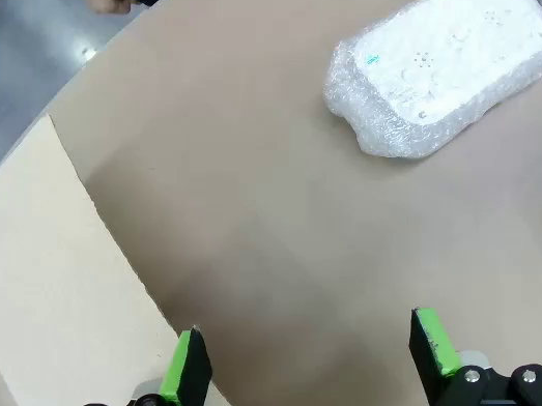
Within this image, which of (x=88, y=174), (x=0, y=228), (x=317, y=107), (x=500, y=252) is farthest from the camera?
(x=88, y=174)

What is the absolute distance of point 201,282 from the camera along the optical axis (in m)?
0.26

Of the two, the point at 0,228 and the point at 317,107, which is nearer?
the point at 0,228

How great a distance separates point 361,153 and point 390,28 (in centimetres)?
8.6

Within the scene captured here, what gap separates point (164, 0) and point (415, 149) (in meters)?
0.27

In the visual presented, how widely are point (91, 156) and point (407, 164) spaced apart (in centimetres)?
25.4

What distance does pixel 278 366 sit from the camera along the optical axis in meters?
0.24

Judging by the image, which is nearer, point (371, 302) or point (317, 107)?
point (371, 302)

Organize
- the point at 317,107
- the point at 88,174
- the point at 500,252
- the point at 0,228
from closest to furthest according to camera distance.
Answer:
1. the point at 0,228
2. the point at 500,252
3. the point at 317,107
4. the point at 88,174

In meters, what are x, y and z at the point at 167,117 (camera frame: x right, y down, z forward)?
(-0.083, -0.068, 0.286)

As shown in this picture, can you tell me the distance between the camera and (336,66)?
8.49 inches

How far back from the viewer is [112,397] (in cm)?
14.5

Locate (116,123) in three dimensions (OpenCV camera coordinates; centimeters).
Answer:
(-13.2, -6.8, 29.8)

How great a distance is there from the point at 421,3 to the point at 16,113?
75.39 inches

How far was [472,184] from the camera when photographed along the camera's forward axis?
0.23 m

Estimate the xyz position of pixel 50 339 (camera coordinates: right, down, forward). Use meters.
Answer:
(-0.112, 0.067, 0.158)

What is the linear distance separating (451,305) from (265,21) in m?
0.26

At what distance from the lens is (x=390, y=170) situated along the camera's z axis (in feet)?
0.79

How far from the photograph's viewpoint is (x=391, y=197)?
0.24 m

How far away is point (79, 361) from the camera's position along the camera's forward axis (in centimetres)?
15.2

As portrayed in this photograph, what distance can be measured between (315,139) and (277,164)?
3.2cm

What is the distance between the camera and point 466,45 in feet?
0.63

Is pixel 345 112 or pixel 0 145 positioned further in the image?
pixel 0 145
